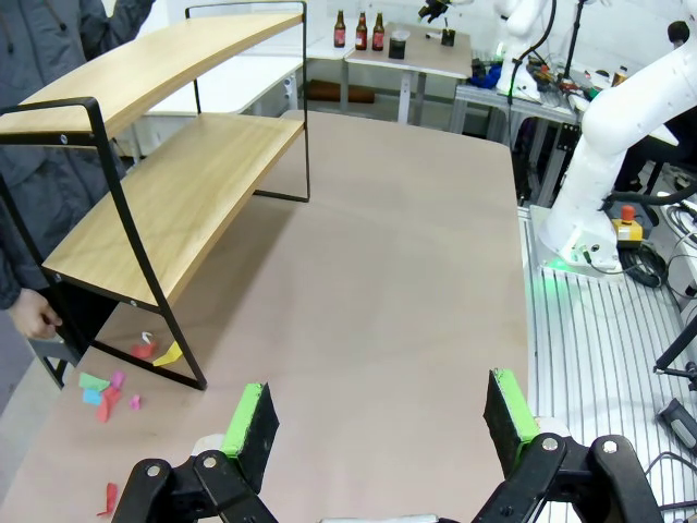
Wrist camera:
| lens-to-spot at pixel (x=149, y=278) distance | 304 mm |
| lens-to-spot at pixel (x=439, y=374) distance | 477 mm |
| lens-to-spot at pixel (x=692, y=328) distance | 443 mm |
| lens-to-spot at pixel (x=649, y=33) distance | 2267 mm |
